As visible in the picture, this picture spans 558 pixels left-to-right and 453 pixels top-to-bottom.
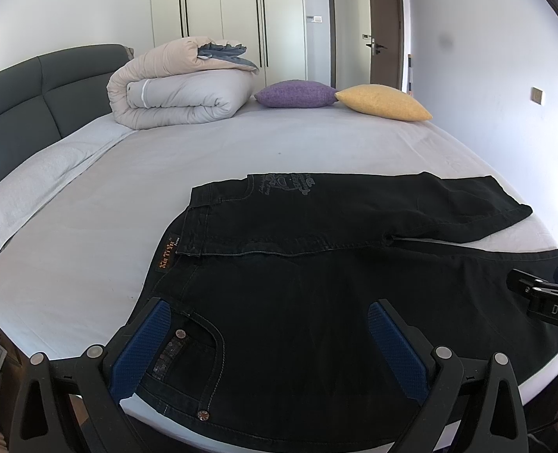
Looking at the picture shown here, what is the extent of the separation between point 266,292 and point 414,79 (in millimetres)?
3589

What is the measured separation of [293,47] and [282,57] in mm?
213

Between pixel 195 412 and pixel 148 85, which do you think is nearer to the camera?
pixel 195 412

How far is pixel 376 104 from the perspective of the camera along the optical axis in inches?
37.60

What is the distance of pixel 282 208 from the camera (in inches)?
16.58

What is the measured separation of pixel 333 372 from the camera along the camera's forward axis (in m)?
0.206

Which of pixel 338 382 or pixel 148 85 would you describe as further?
pixel 148 85

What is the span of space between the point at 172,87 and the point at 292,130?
2.079 ft

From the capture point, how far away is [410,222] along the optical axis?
1.225 ft

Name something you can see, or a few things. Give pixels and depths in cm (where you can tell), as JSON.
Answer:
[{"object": "grey headboard", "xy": [22, 93]}, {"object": "bed", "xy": [100, 230], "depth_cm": 42.9}]

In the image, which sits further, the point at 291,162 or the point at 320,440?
the point at 291,162

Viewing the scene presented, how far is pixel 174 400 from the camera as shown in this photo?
176mm

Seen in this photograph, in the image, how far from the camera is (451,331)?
221 millimetres

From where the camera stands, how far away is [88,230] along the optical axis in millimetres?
429

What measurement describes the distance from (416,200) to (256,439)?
48.5 cm

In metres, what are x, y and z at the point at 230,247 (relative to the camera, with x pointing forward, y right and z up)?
(0.346, -0.070, -0.030)

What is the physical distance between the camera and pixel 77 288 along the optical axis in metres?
0.301

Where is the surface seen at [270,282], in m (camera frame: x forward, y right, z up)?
(0.294, -0.010, -0.069)
